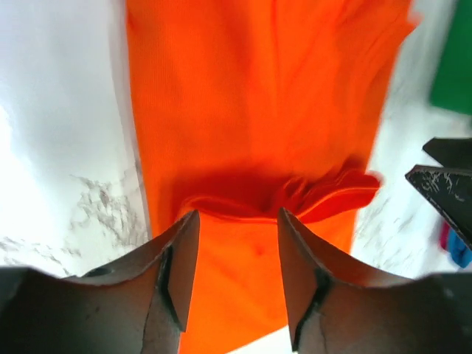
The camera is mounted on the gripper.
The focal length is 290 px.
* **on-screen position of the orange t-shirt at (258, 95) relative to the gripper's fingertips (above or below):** Above.
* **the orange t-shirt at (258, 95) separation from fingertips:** 9.5 cm.
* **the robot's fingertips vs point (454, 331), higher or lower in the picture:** Higher.
